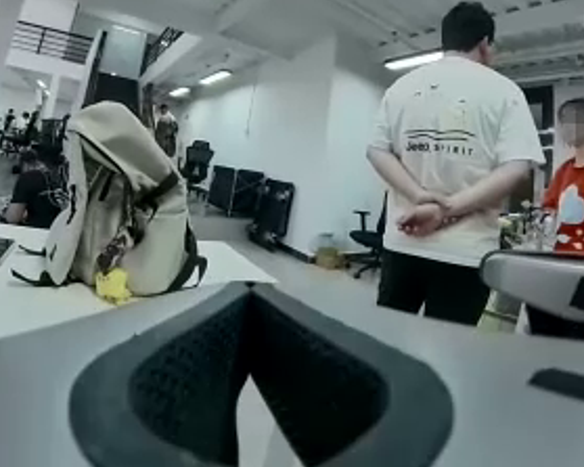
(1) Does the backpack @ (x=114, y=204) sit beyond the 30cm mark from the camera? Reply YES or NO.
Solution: YES.
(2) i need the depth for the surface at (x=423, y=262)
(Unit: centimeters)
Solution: 103.8cm.
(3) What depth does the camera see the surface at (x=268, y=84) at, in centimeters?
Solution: 421.4cm.
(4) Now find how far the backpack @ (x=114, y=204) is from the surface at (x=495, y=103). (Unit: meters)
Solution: 1.044m.
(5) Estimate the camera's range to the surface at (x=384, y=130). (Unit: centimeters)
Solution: 107.6cm.
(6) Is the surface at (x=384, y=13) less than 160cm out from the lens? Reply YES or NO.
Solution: NO.
